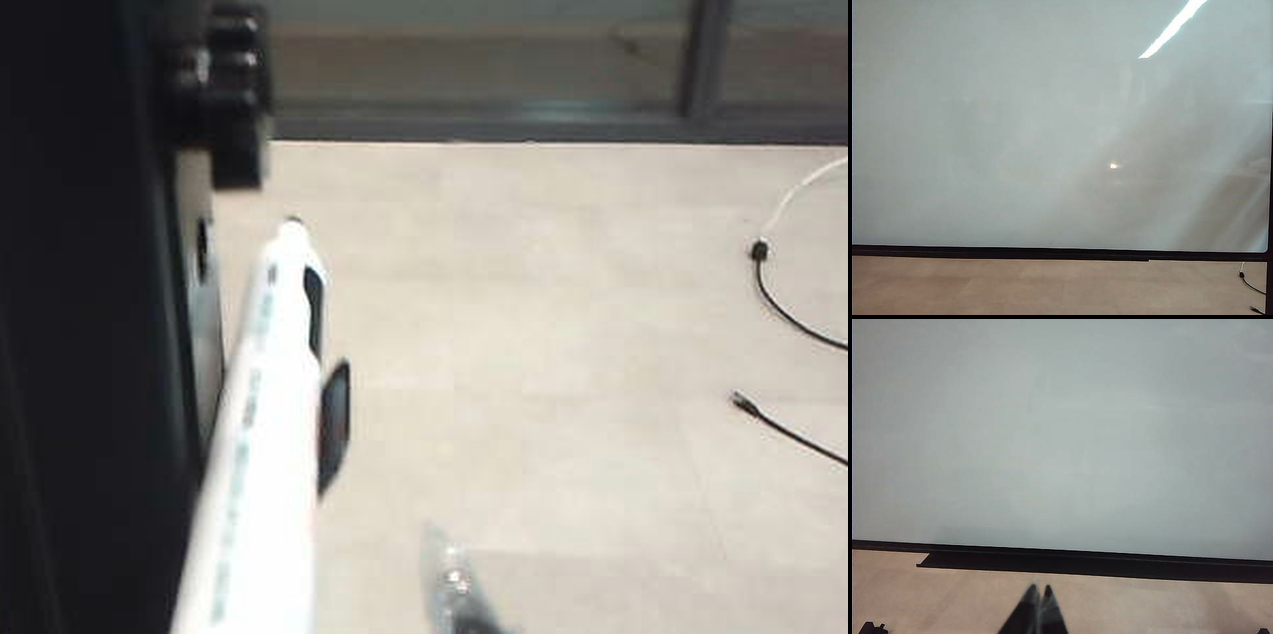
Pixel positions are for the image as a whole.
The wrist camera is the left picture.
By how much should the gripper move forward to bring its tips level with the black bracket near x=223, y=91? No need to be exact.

~3 cm.

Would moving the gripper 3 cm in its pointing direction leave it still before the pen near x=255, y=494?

No.

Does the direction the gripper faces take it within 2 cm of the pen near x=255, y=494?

Yes.

